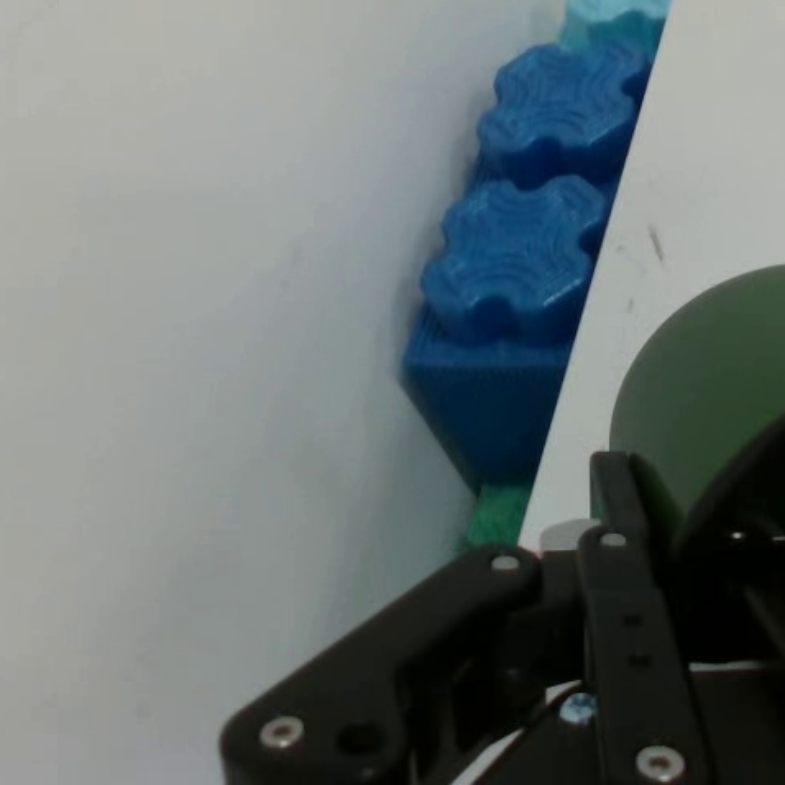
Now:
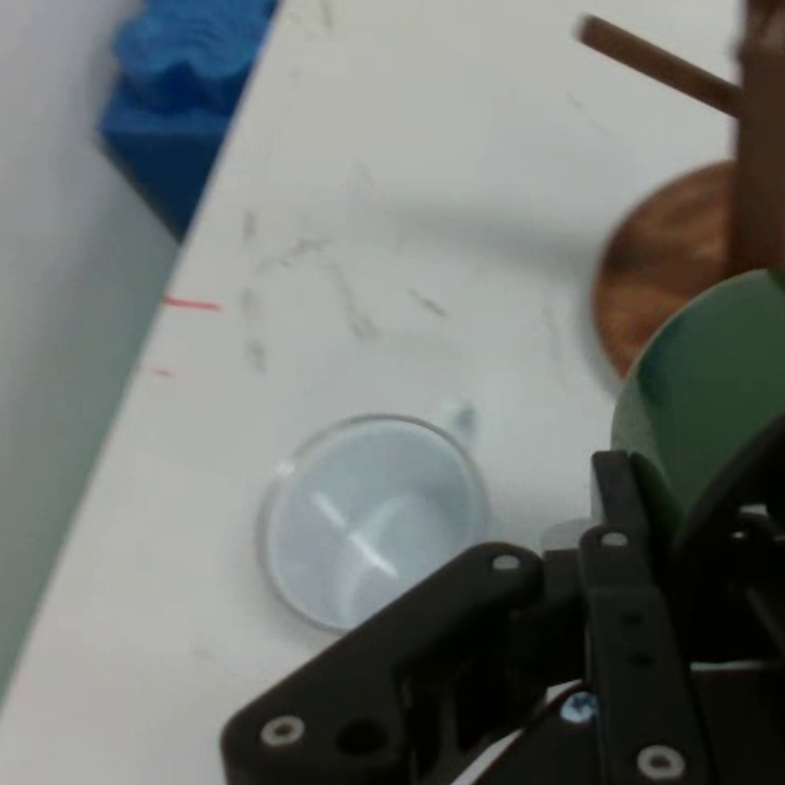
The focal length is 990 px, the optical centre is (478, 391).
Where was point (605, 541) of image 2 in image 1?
on the gripper
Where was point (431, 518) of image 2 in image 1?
out of view
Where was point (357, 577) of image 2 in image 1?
out of view
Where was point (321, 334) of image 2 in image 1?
hidden
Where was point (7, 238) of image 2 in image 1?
[320, 479]
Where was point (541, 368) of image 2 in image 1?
out of view
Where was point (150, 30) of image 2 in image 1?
[459, 267]
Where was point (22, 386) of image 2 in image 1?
[323, 634]
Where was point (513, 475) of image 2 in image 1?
out of view
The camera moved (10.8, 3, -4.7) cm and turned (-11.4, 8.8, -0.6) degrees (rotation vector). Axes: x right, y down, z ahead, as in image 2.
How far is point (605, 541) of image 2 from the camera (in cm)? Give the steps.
Same point in image 1: it moves with the camera, so can't triangulate
Depth ≈ 14.9 cm
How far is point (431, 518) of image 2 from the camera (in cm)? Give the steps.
Same point in image 1: out of view, so can't triangulate
Depth ≈ 43.1 cm
